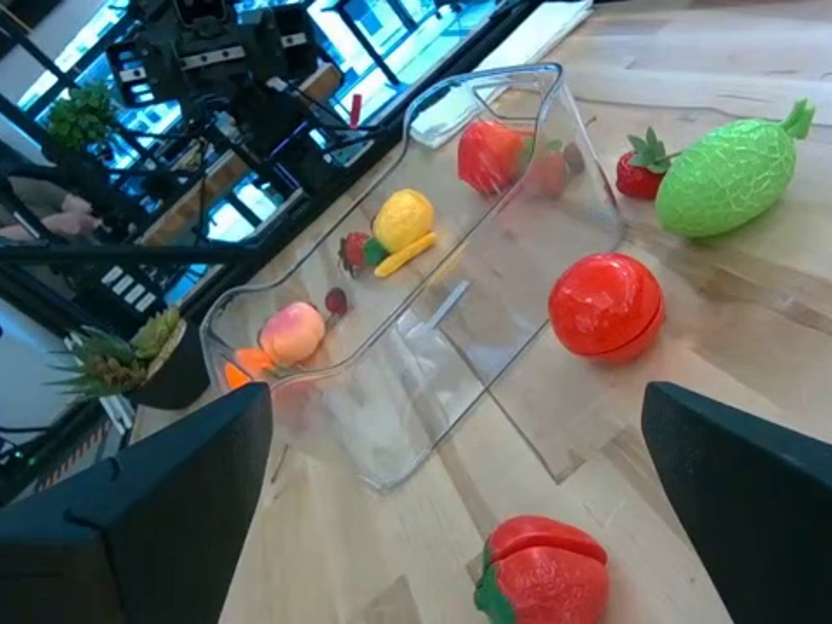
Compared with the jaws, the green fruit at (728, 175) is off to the right.
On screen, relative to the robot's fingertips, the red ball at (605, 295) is higher.
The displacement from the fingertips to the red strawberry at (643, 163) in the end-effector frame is 120 millimeters right, 19 millimeters up and 246 millimeters forward.
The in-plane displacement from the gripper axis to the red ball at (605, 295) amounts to 74 millimeters right and 30 millimeters down.
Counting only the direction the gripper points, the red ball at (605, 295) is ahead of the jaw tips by 152 millimeters.
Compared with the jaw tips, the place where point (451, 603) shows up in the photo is lower.
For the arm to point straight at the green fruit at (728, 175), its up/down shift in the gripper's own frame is 22 millimeters up.
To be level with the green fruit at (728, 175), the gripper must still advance 172 millimeters.
